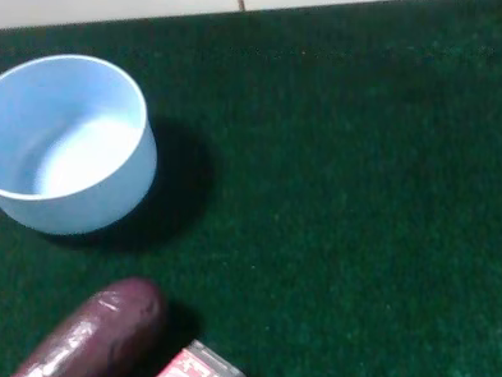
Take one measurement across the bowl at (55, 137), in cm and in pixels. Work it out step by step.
Actual size ≈ 11.8 cm
Edge pixels: (36, 59), (76, 233)
Size in the image = √((76 - 36)² + (233 - 59)²) = 179 px
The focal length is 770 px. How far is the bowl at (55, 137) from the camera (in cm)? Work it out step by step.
Depth = focal length · actual size / size in the image = 770 · 11.8 / 179 = 50.8 cm
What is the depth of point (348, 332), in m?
0.46
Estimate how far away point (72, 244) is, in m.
0.50
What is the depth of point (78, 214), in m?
0.47
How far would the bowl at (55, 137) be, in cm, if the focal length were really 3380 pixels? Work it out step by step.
Depth = focal length · actual size / size in the image = 3380 · 11.8 / 179 = 222.8 cm
